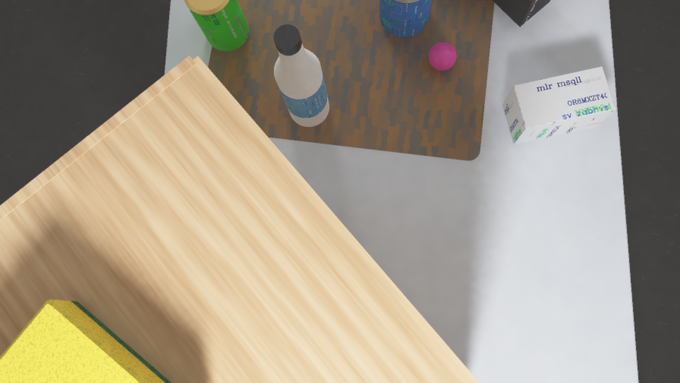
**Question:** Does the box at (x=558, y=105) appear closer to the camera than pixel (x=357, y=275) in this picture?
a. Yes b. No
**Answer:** b. No

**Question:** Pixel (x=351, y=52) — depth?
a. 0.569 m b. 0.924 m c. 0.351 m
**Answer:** b. 0.924 m

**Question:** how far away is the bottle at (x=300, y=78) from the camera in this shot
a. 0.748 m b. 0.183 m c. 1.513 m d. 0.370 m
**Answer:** a. 0.748 m

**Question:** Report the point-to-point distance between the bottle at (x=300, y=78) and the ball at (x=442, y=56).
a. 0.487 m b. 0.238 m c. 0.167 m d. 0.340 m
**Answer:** b. 0.238 m

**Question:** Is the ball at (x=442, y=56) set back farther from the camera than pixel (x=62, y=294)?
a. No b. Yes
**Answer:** b. Yes

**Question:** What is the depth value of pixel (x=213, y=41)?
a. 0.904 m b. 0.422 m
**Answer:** a. 0.904 m

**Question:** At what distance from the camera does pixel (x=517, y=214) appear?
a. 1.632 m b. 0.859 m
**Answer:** b. 0.859 m

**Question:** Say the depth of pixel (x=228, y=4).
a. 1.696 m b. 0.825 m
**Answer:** b. 0.825 m

